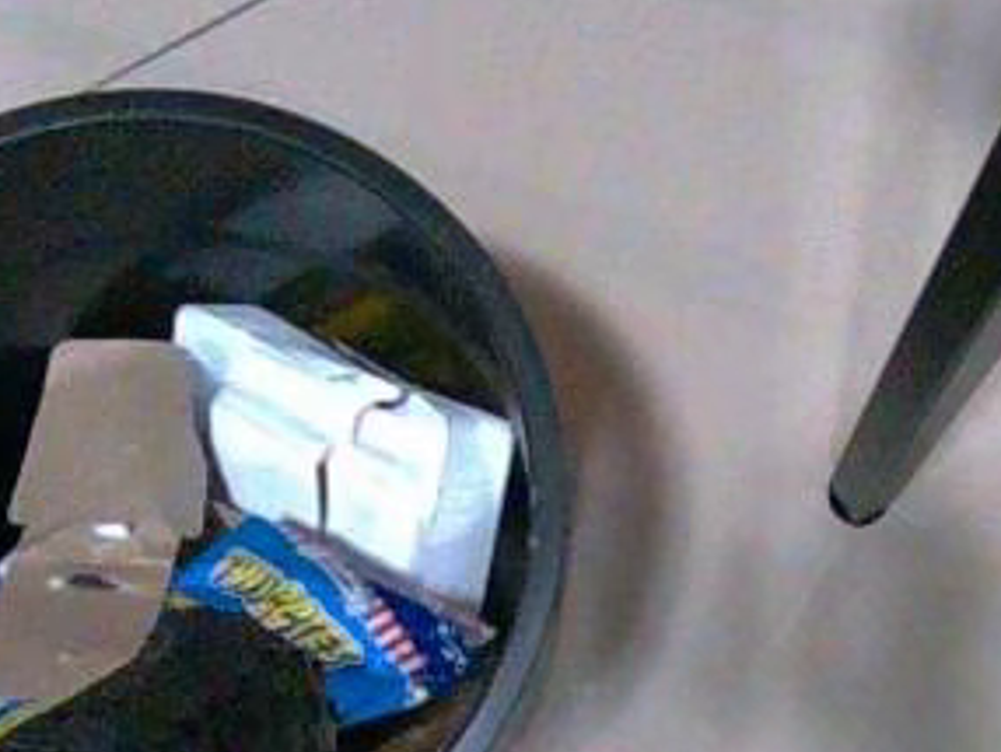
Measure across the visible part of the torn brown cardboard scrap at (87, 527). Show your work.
Physical size ≈ 6.1 cm
Endpoints: (13, 507), (175, 552)
Size in pixels = √((175 - 13)² + (552 - 507)²) = 168 px
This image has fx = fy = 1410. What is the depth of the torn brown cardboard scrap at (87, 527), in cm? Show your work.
Depth = focal length · physical size / size in pixels = 1410 · 6.1 / 168 = 51.2 cm
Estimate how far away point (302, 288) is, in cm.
53.2
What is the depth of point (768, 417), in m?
0.664
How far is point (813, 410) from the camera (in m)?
0.664
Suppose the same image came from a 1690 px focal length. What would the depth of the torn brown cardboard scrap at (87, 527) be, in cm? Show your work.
Depth = focal length · physical size / size in pixels = 1690 · 6.1 / 168 = 61.4 cm
